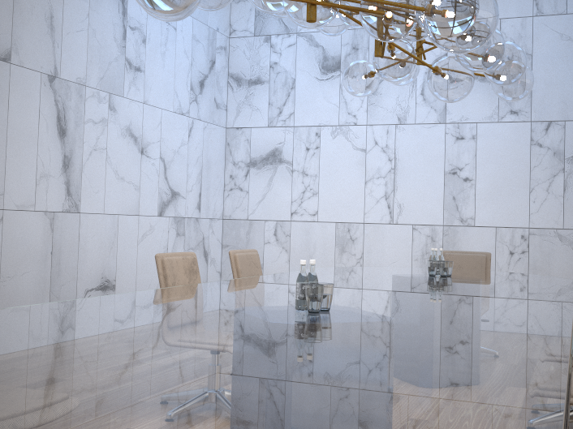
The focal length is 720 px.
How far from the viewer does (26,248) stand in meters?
6.42

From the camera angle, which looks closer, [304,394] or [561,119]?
[304,394]

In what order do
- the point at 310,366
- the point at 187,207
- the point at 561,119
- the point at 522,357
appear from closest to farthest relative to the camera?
1. the point at 310,366
2. the point at 522,357
3. the point at 561,119
4. the point at 187,207

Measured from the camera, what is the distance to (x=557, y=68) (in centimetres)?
824

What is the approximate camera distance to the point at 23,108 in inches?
249

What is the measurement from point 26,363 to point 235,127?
8189 millimetres

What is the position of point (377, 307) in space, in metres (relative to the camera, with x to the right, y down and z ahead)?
(0.41, 0.42, 3.25)

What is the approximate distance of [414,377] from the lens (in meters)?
1.75

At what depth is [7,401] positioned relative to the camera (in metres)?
1.42

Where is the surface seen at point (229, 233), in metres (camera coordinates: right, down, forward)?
(-0.78, 0.25, 9.81)

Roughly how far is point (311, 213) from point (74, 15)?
390cm

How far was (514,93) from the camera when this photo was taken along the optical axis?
4.78 metres

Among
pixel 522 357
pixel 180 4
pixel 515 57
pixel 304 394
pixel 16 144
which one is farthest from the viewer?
pixel 16 144

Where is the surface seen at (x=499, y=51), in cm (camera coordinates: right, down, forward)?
(119, -91, 397)

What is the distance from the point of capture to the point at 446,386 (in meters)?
1.66

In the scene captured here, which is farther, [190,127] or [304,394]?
[190,127]

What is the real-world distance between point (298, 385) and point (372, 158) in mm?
7589

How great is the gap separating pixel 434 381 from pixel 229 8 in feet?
29.0

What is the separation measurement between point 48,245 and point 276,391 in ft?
18.2

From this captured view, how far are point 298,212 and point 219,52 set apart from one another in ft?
7.87

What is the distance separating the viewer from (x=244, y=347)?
2.11 m

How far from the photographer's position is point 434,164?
8.76m

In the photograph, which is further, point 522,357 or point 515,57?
point 515,57
